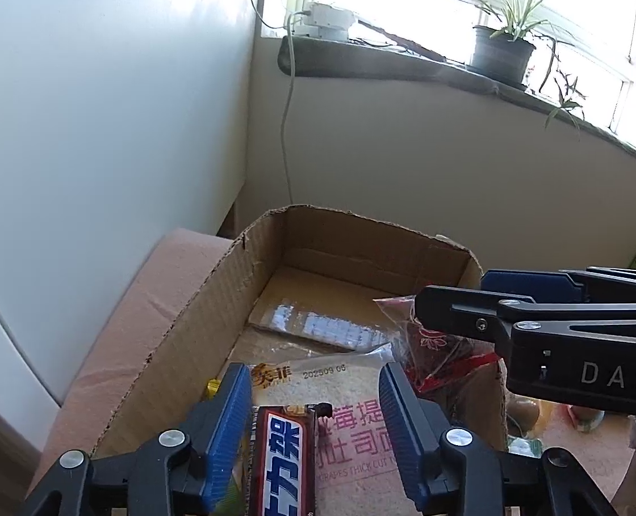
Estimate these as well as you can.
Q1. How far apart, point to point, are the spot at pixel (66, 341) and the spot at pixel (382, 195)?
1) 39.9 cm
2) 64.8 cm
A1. 2)

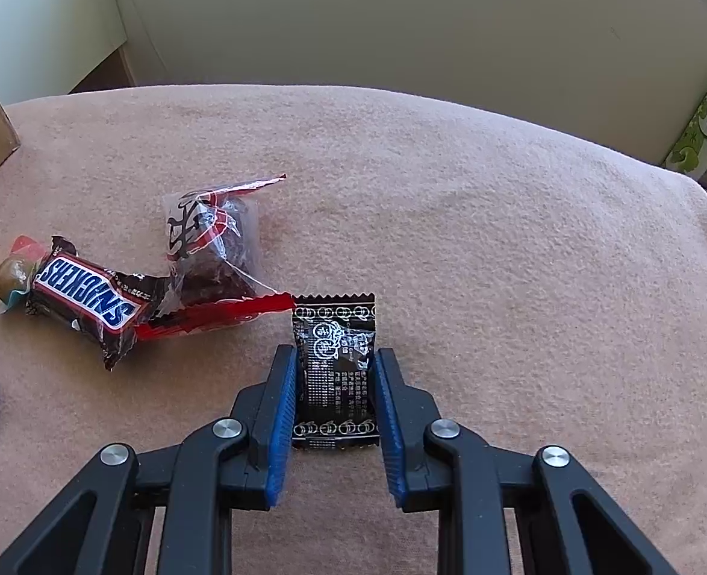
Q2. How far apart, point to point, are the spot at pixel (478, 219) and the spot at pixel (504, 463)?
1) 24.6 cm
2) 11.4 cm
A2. 2)

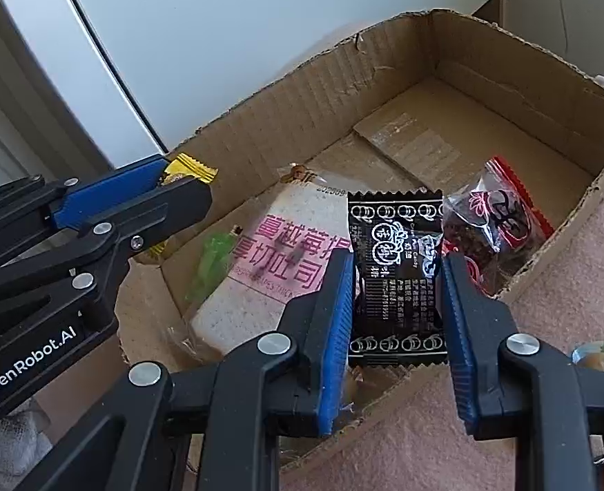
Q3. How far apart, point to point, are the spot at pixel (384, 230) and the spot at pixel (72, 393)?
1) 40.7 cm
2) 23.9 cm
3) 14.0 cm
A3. 2)

